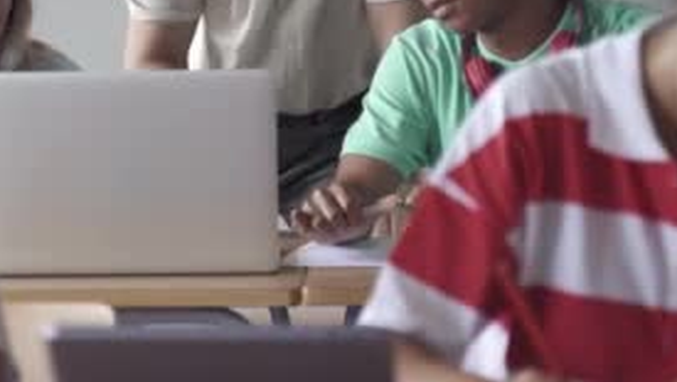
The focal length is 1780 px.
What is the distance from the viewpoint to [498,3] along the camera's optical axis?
257cm

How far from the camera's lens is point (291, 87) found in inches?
129

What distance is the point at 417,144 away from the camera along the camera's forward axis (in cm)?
266

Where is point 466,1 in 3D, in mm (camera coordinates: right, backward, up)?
(182, -2552, 270)

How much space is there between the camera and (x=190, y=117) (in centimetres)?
233

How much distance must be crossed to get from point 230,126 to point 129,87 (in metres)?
0.14

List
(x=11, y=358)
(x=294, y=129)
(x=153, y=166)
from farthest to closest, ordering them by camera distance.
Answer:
(x=294, y=129), (x=153, y=166), (x=11, y=358)

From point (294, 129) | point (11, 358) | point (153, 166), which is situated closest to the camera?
point (11, 358)

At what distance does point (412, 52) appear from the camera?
2.66 meters

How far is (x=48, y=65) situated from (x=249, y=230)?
88 centimetres

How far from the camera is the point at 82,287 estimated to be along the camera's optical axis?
2352mm

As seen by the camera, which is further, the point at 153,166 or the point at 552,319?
the point at 153,166

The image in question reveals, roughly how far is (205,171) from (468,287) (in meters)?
0.89

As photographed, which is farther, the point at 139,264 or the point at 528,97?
the point at 139,264

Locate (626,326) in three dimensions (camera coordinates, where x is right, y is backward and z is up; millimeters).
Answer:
(247, -1566, -116)

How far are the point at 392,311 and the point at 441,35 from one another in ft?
3.85

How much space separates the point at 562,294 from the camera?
1572mm

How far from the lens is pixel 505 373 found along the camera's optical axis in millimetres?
1569

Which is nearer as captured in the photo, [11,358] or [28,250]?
[11,358]

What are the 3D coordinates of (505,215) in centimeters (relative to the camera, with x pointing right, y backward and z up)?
(14, -154, -2)

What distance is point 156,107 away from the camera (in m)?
2.32

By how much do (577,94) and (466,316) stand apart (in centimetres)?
22

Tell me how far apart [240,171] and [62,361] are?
1169mm
